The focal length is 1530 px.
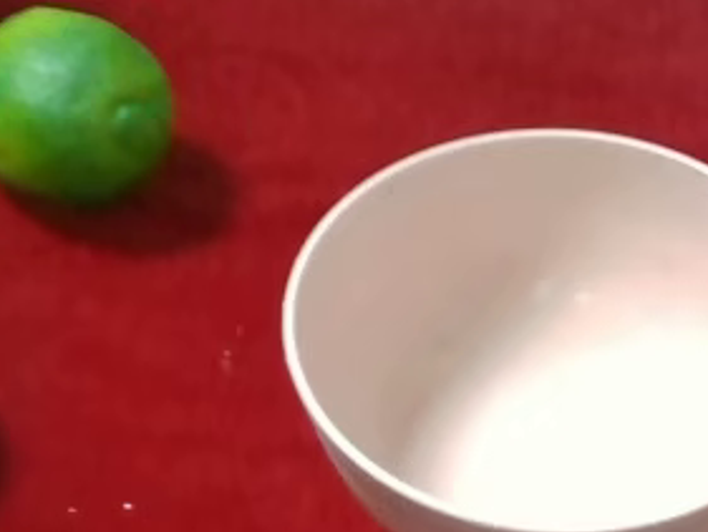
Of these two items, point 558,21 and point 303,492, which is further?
point 558,21

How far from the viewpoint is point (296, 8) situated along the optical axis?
0.635 metres

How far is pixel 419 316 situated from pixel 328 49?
179 millimetres

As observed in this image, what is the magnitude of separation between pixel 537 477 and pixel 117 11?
0.949ft

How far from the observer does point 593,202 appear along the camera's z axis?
47.0 centimetres

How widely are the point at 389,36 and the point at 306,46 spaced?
0.109ft

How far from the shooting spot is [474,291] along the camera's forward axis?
481mm

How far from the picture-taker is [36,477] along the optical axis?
18.50 inches

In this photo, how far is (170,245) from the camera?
0.540m

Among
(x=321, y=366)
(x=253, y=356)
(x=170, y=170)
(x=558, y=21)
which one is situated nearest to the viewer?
(x=321, y=366)

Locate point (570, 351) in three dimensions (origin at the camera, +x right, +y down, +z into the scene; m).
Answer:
(0.068, 0.027, 0.481)

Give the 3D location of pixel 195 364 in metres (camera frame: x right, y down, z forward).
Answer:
(-0.052, 0.032, 0.501)

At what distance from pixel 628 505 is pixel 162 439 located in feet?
0.477

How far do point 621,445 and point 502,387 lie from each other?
0.140 ft

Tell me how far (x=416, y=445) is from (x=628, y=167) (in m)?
0.105

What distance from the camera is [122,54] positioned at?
0.527 meters

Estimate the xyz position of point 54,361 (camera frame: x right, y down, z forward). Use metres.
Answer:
(-0.098, 0.031, 0.504)

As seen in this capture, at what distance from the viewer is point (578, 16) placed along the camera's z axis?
2.051 ft

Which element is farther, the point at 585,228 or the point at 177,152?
the point at 177,152

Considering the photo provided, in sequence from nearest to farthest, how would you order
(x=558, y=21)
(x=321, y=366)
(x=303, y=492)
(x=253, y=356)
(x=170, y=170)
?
1. (x=321, y=366)
2. (x=303, y=492)
3. (x=253, y=356)
4. (x=170, y=170)
5. (x=558, y=21)

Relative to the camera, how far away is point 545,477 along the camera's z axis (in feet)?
1.489

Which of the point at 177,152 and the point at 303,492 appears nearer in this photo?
the point at 303,492

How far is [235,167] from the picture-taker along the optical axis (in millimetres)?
568
